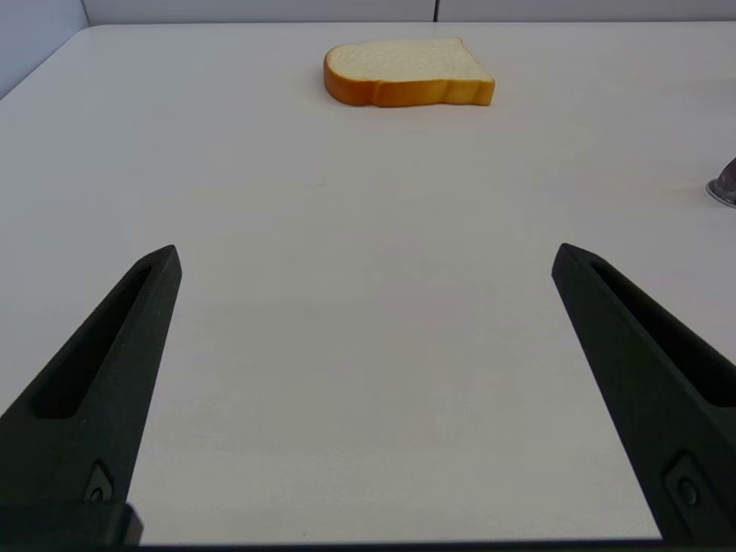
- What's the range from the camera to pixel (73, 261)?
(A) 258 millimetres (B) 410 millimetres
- (A) 258 millimetres
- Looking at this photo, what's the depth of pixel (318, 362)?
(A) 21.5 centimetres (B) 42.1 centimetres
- (A) 21.5 centimetres
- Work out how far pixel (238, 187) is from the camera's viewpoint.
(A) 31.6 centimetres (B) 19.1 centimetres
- (A) 31.6 centimetres
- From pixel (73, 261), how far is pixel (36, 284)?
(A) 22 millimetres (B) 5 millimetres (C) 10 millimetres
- (A) 22 millimetres
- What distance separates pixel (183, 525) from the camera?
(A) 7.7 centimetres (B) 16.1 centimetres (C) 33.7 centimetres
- (B) 16.1 centimetres
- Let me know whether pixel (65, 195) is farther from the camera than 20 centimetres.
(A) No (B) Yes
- (B) Yes
